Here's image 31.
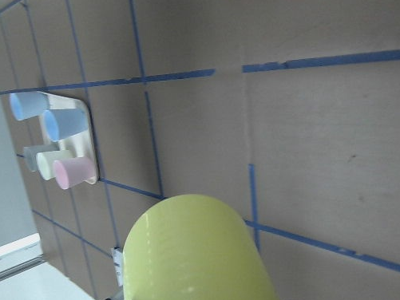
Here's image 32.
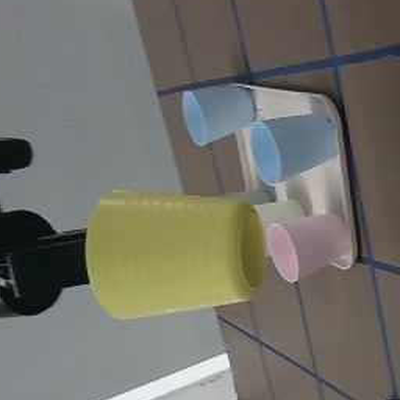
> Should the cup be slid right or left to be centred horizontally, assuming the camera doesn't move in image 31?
Right.
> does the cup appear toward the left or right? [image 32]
Right.
